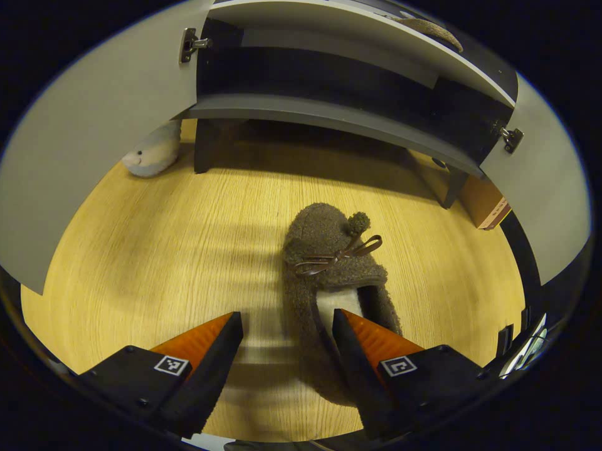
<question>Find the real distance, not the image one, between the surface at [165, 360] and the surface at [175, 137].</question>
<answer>A string stretched from the surface at [165, 360] to the surface at [175, 137] would measure 11.7 inches.</answer>
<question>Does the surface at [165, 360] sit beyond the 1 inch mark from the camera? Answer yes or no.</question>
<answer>Yes</answer>
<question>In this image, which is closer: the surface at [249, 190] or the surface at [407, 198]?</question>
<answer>Between the surface at [249, 190] and the surface at [407, 198], the lens is nearest to the surface at [249, 190].</answer>
